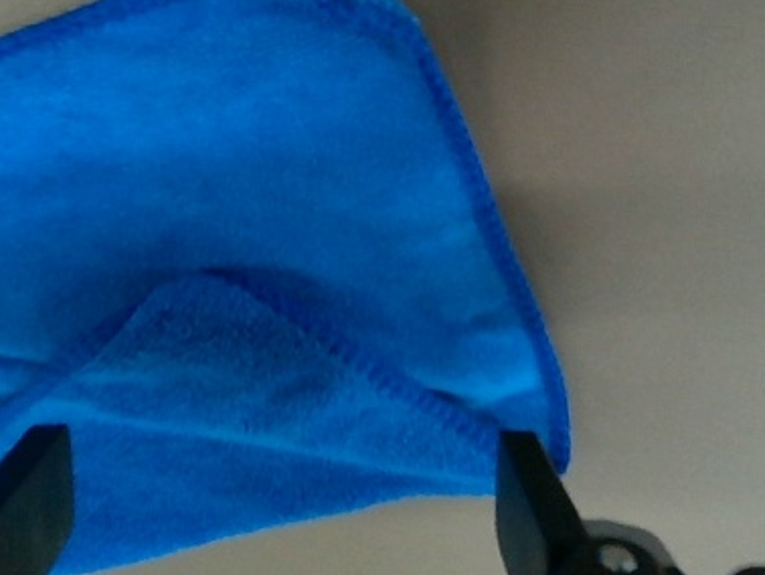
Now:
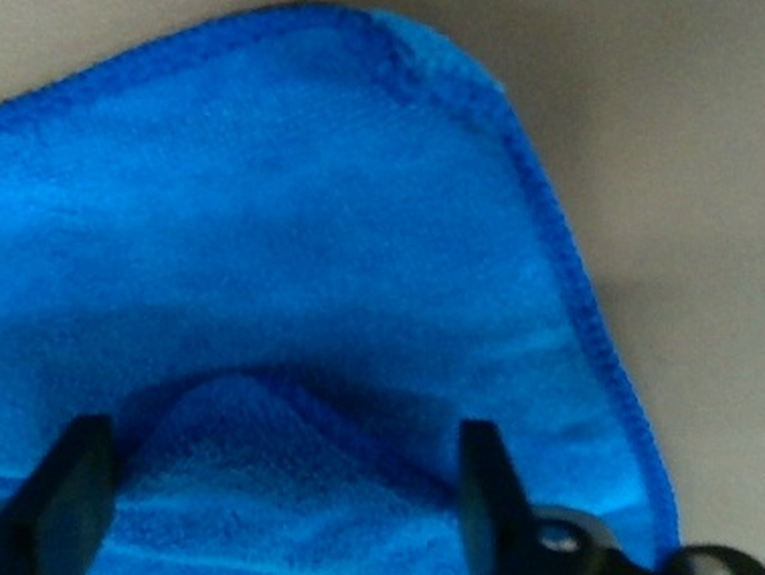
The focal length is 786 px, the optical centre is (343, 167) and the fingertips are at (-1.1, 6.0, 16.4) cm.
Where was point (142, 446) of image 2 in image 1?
[122, 329]
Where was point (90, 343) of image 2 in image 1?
[83, 237]
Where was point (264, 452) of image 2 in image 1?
[227, 324]
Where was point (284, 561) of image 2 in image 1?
[241, 425]
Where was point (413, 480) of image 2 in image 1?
[350, 351]
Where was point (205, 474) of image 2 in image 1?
[175, 351]
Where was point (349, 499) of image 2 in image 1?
[296, 364]
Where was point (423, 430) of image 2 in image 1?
[359, 318]
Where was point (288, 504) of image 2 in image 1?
[247, 371]
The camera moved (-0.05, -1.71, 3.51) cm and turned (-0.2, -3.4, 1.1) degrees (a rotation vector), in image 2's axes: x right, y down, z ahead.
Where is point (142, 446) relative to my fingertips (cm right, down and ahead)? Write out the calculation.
Same point in image 1: (122, 329)
Lens distortion: small
With the camera's turn undone = (122, 329) rotated by (0.2, 3.4, -1.1) degrees = (175, 328)
Disparity in y = 328 - 446 = -118 px
Pixels from centre = 328 - 167 = 161 px
Depth = (focal length * move down - pixels from centre * move ahead) / disparity = (786 * (-1.71) - 161 * 3.51) / (-118) = (-1344.06 - 565.11) / (-118) = -1909.17 / (-118) = 16.2 cm
Right of the camera = (x - centre x) * depth / focal length = (142 - 343) * 16.2 / 786 = -4.1 cm
Down from the camera = (y - centre y) * depth / focal length = (446 - 167) * 16.2 / 786 = 5.8 cm
Offset = (right, down, depth) - fingertips = (-4.1, 5.8, 16.2) - (-1.1, 6.0, 16.4) = (-3.0, -0.2, -0.2) cm
Between the fingers? maybe
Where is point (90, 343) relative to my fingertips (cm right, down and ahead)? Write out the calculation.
Same point in image 1: (83, 237)
Lens distortion: small
With the camera's turn undone = (83, 237) rotated by (0.2, 3.4, -1.1) degrees = (135, 237)
Disparity in y = 237 - 343 = -106 px
Pixels from centre = 237 - 167 = 70 px
Depth = (focal length * move down - pixels from centre * move ahead) / disparity = (786 * (-1.71) - 70 * 3.51) / (-106) = (-1344.06 - 245.7) / (-106) = -1589.76 / (-106) = 15.0 cm
Right of the camera = (x - centre x) * depth / focal length = (90 - 343) * 15.0 / 786 = -4.8 cm
Down from the camera = (y - centre y) * depth / focal length = (343 - 167) * 15.0 / 786 = 3.4 cm
Offset = (right, down, depth) - fingertips = (-4.8, 3.4, 15.0) - (-1.1, 6.0, 16.4) = (-3.7, -2.6, -1.4) cm
Between the fingers? no
